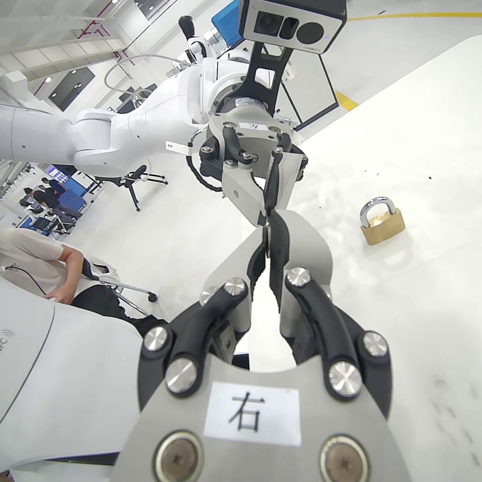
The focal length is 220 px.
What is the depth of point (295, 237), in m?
0.103
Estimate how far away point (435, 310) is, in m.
0.186
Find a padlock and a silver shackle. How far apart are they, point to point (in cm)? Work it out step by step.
Padlock: at (388, 223), depth ~ 24.2 cm
Silver shackle: at (380, 200), depth ~ 22.9 cm
Offset in the image plane ~ 2.9 cm
Depth offset = 24.2 - 22.9 = 1.3 cm
Distance = sqrt(offset in the image plane**2 + depth offset**2) = sqrt(2.9**2 + 1.3**2) = 3.2 cm
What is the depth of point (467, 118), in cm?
28.8
